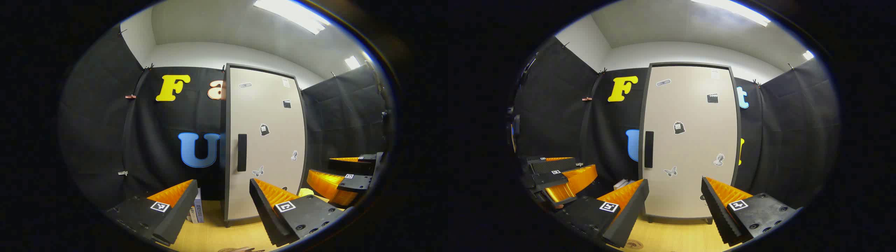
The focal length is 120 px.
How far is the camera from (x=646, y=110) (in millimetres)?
428

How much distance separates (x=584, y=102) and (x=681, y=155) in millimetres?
1157

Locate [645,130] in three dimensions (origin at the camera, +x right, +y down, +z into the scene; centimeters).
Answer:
(-10.6, 0.8, 41.9)

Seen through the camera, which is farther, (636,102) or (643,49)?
(643,49)

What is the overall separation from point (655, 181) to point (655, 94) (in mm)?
394

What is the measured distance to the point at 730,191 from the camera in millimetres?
90

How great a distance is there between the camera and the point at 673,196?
38.5 centimetres

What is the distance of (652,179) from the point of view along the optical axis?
0.399 m

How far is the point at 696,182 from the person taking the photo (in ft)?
1.231

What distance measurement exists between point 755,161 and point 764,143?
23.0 cm

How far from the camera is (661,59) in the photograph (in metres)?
1.128

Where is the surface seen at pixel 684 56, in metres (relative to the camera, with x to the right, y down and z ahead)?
(0.148, -1.030, 1.142)

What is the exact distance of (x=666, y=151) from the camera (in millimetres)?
399

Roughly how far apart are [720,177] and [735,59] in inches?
67.92

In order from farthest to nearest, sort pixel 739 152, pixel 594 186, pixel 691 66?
1. pixel 594 186
2. pixel 691 66
3. pixel 739 152

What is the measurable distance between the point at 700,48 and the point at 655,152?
165.1 centimetres

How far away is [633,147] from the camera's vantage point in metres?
0.933

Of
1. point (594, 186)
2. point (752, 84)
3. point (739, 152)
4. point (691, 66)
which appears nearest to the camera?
point (739, 152)

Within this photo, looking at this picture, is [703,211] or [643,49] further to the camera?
[643,49]

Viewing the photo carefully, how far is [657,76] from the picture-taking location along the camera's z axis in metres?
0.441

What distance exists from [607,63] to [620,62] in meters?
0.230

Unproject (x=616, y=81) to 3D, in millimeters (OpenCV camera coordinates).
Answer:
(-593, -559, 981)

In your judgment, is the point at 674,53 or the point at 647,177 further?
the point at 674,53
